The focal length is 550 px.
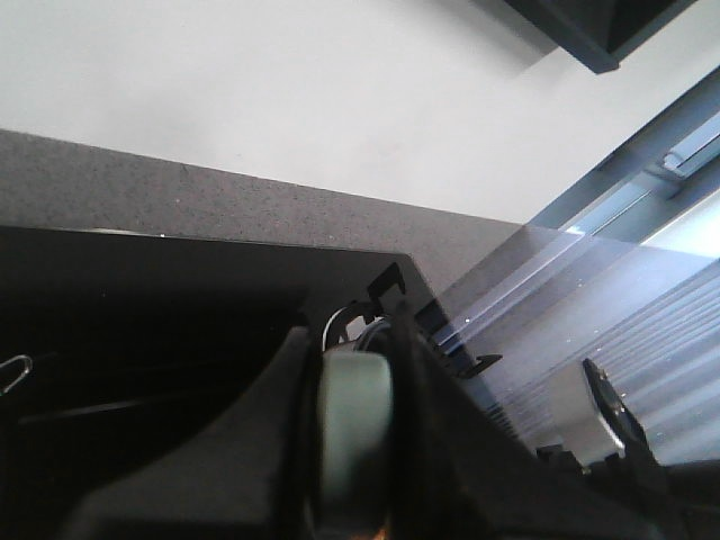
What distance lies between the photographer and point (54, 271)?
0.400m

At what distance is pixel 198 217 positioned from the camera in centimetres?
53.6

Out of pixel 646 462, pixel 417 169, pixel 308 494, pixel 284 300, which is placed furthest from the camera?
pixel 417 169

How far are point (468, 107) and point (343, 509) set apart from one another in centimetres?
64.5

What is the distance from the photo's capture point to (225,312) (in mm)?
474

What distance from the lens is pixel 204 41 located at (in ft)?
1.491

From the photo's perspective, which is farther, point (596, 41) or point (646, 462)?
point (596, 41)

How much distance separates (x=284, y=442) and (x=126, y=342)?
0.361 metres

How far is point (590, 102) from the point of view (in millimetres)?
795

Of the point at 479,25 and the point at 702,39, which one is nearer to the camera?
the point at 479,25

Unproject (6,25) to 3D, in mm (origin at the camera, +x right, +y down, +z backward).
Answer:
(-243, -151, -380)

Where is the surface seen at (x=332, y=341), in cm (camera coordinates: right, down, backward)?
(-2.7, 9.1, -51.9)

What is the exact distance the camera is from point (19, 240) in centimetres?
39.8

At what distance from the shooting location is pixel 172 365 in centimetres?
40.6

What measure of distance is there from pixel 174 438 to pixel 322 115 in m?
0.355

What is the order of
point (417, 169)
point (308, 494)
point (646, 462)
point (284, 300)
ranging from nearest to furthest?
point (308, 494) → point (646, 462) → point (284, 300) → point (417, 169)

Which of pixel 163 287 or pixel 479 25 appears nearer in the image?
pixel 163 287

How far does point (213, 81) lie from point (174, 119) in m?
0.055

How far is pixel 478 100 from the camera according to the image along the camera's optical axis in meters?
0.680

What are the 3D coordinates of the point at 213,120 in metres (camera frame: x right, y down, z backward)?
(-0.143, -0.120, -0.535)

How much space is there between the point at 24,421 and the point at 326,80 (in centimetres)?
38.4

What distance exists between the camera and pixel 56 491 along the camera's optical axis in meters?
0.312

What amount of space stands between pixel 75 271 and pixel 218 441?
387 millimetres
